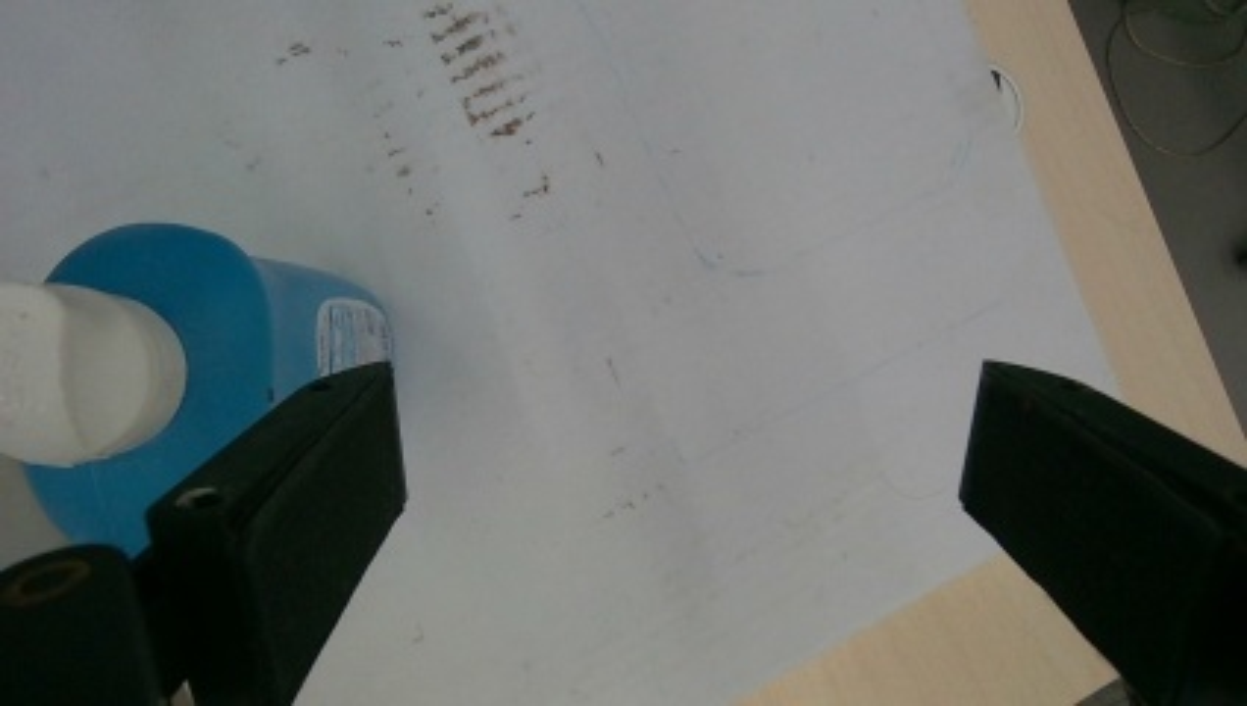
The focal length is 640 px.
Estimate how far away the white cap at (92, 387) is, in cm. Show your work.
Real span ~ 3.0 cm
Opposite edges: (92, 292), (92, 457)
Span in the image = 457 - 292 = 165 px
Distance = focal length * real span / span in the image = 640 * 3.0 / 165 = 11.6 cm
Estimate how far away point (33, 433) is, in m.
0.110
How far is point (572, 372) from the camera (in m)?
0.319
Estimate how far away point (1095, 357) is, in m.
0.369
